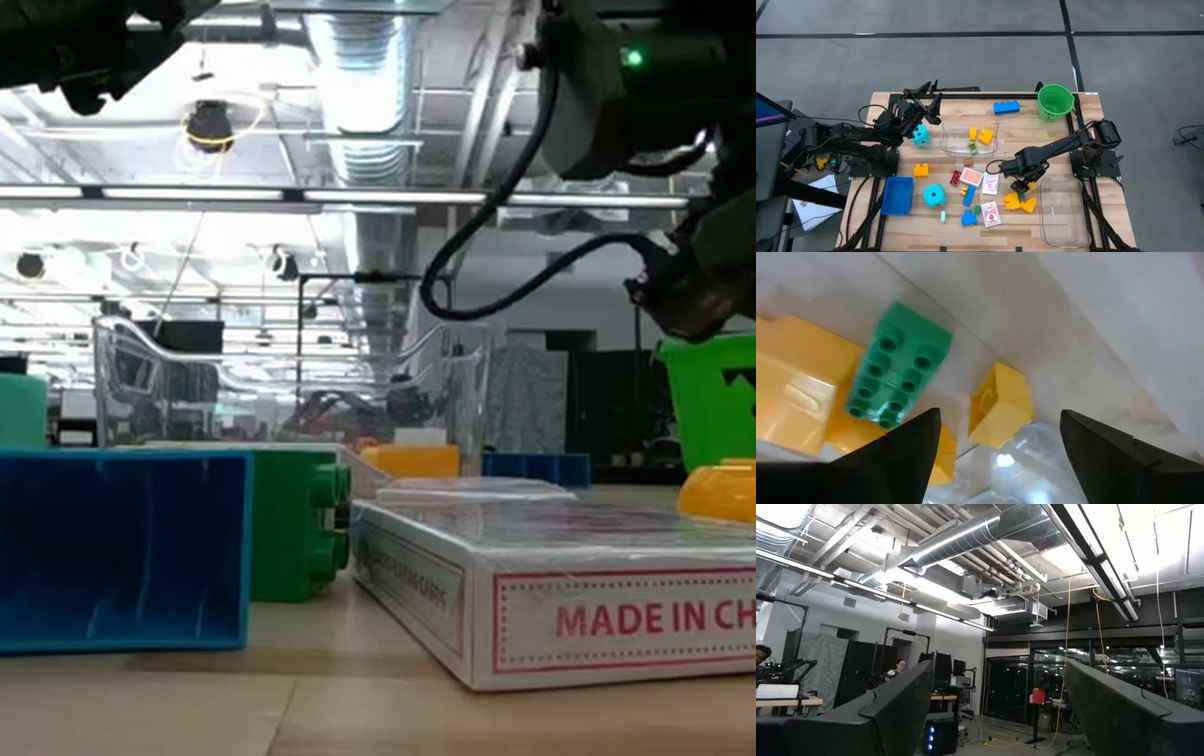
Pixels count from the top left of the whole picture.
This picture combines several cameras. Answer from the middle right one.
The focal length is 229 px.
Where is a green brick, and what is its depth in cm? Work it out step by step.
Pixel: (896, 363)
Edge pixels: (865, 352), (925, 387)
Apparent span = sqrt((925 - 865)^2 + (387 - 352)^2) = 69 px
Physical span ≈ 3.1 cm
Depth = focal length * physical span / apparent span = 229 * 3.1 / 69 = 10.3 cm
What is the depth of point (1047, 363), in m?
0.127
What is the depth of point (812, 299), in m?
0.107
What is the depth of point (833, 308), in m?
0.109
